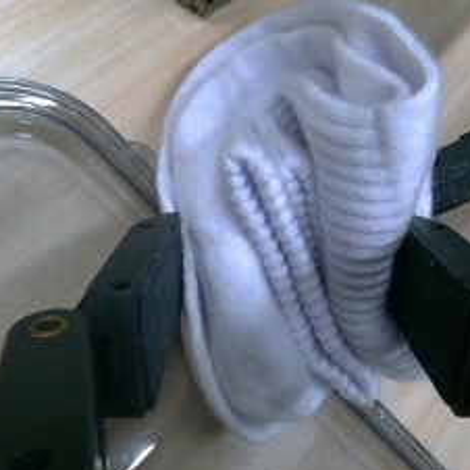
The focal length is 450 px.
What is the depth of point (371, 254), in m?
0.089
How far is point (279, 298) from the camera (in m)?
0.097
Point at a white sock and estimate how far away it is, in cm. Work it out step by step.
Position in the image: (300, 144)
Endpoints: (178, 211), (406, 228)
Apparent size = √((406 − 178)² + (228 − 211)²) = 229 px
Physical size ≈ 4.8 cm
Depth = focal length × physical size / apparent size = 450 × 4.8 / 229 = 9.4 cm
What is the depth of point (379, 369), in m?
0.105
